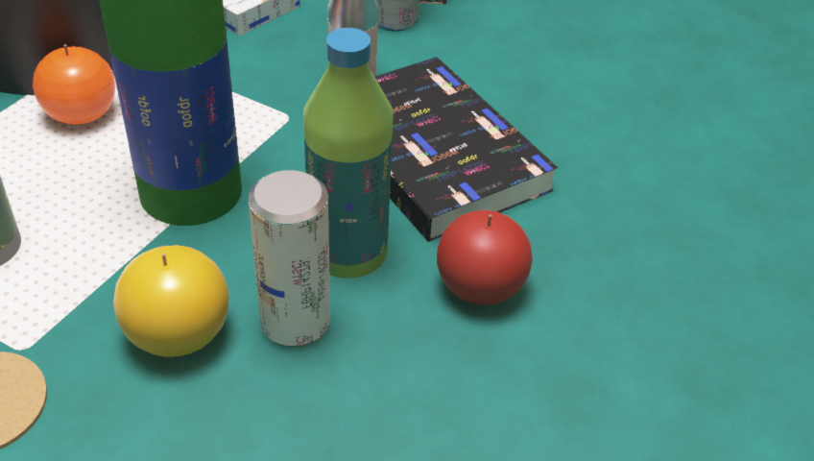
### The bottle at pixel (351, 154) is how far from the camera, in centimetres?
67.6 cm.

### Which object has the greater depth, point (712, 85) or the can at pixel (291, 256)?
Point (712, 85).

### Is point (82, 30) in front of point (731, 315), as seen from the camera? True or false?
False.

